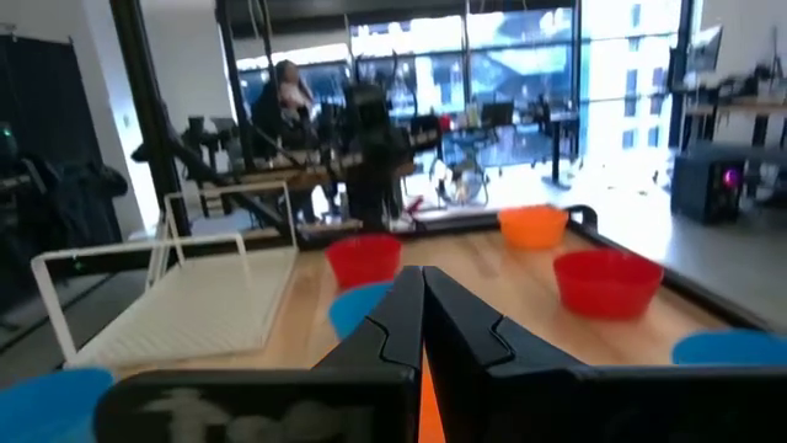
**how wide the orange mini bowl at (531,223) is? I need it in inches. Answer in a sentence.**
The orange mini bowl at (531,223) is roughly 4.2 in across.

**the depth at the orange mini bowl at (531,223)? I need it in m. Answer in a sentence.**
Looking through the camera, the orange mini bowl at (531,223) is about 0.687 m away.

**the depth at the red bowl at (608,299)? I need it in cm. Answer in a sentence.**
The red bowl at (608,299) has a depth from the camera of 44.0 cm.

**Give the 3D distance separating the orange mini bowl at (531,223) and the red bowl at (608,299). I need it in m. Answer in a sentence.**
The straight-line distance between the orange mini bowl at (531,223) and the red bowl at (608,299) is 0.260 m.

